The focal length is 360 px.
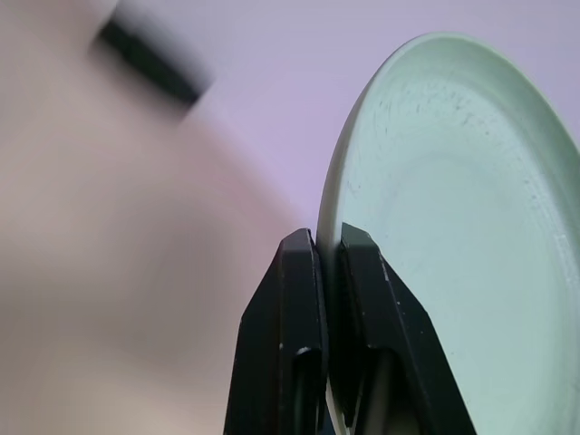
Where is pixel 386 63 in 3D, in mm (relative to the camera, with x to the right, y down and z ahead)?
(33, -50, 114)

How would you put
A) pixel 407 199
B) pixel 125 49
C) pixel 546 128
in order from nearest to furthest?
pixel 407 199
pixel 546 128
pixel 125 49

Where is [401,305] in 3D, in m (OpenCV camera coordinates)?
(0.022, 0.016, 0.066)

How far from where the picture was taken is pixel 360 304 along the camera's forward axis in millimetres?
66

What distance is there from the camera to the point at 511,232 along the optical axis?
176mm

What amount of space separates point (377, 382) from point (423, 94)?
0.123 meters

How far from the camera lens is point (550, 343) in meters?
0.171

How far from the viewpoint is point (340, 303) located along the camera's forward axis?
0.238 feet

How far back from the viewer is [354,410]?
0.216ft

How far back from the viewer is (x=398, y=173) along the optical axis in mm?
136

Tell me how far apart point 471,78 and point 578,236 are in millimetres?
111

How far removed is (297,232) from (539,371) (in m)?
0.150

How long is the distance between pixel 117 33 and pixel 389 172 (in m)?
0.439

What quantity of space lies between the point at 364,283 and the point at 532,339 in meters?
0.146

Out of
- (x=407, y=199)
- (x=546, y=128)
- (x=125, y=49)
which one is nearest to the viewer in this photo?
(x=407, y=199)

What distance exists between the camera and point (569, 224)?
0.194 m

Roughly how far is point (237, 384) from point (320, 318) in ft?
0.059

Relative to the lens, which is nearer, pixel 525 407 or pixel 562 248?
pixel 525 407

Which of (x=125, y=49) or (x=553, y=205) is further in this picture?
(x=125, y=49)

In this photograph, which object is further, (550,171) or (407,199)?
(550,171)

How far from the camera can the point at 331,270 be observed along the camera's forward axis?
0.254 ft

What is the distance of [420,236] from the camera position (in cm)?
13.7

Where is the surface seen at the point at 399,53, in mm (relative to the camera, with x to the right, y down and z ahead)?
(38, -56, 119)
